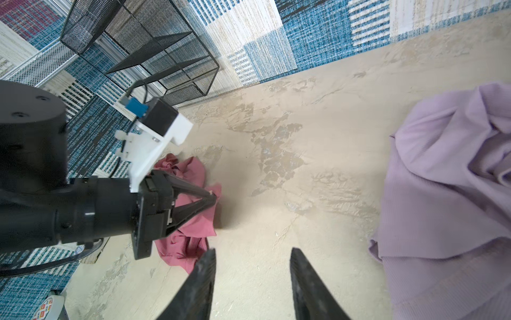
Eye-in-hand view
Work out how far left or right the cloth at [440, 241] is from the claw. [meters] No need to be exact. 0.15 m right, approximately.
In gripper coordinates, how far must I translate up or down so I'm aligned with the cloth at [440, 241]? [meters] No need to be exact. Move 0.03 m down.
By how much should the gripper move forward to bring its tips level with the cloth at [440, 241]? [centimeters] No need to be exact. Approximately 3 cm.
